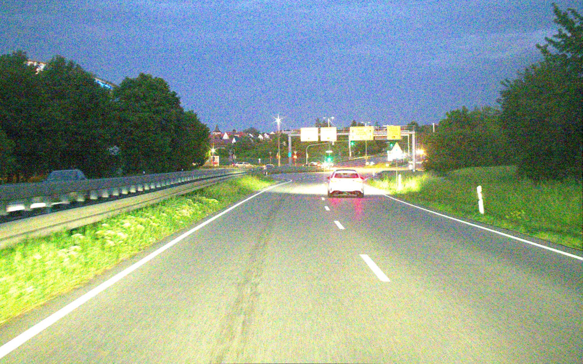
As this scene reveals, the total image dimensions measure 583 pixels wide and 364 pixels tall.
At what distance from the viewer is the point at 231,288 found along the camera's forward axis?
12.9m

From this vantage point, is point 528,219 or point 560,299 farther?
point 528,219

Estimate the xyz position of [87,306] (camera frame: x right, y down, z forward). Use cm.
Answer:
(-216, 136, 1110)

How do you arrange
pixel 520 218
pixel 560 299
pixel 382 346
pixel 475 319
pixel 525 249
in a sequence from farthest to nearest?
pixel 520 218, pixel 525 249, pixel 560 299, pixel 475 319, pixel 382 346

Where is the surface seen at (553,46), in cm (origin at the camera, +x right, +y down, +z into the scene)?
(1260, -626, 4959)

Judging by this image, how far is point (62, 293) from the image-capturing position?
11.8 m

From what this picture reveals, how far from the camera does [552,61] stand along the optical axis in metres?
55.2

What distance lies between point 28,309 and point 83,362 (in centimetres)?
250

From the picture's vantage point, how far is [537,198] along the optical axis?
35589 mm

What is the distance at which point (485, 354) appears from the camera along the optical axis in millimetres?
8458

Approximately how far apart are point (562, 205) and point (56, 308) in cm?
2129

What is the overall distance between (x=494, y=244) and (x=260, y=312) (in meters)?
10.4

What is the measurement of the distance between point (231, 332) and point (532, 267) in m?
7.59

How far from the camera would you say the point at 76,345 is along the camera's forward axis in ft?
28.6

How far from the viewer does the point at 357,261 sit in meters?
16.5

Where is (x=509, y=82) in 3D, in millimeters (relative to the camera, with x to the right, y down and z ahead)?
(12389, -5376, 58599)

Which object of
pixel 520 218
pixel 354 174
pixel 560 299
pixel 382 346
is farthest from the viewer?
pixel 354 174

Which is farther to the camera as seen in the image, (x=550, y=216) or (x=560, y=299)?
(x=550, y=216)

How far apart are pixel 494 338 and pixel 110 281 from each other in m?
6.05

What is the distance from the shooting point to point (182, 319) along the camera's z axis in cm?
1030

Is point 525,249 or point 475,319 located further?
point 525,249

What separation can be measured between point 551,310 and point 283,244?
936cm

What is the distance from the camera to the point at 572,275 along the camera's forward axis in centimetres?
1468
